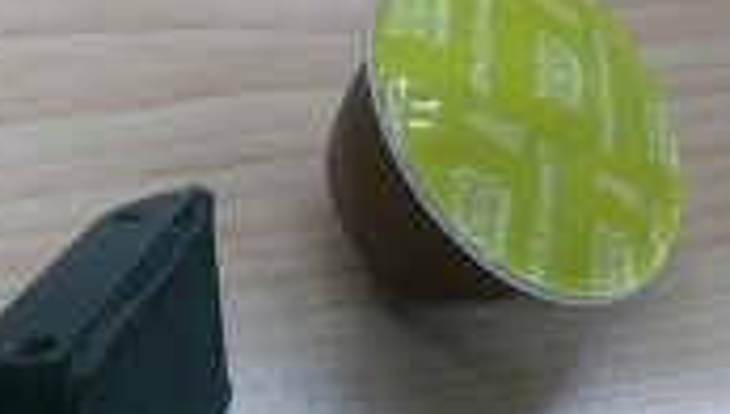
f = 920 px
1. Find the distance between the surface at <2, 120> and the camera.
Estimated at 154 millimeters.
2. What's the range from the camera to the surface at <322, 340>?
I'd say 137 millimeters.
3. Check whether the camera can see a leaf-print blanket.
no
4. Give a pixel on a capsule, and its distance along the optical axis in mm.
<508, 124>, 116 millimeters
